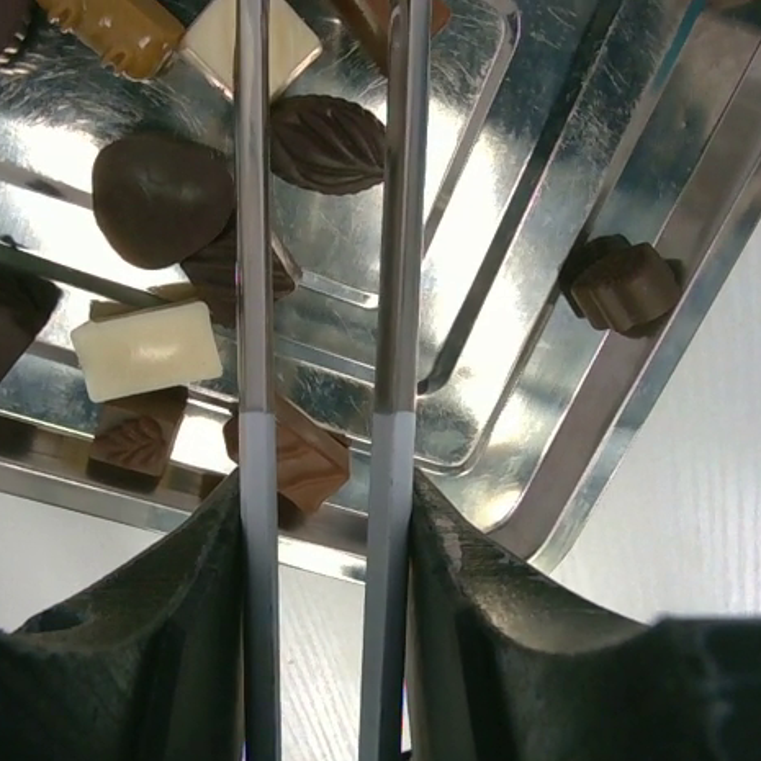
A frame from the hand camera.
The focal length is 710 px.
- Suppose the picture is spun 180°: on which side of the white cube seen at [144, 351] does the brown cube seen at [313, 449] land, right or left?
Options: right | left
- left
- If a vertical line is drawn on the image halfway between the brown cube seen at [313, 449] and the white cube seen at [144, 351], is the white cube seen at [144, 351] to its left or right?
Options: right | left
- left
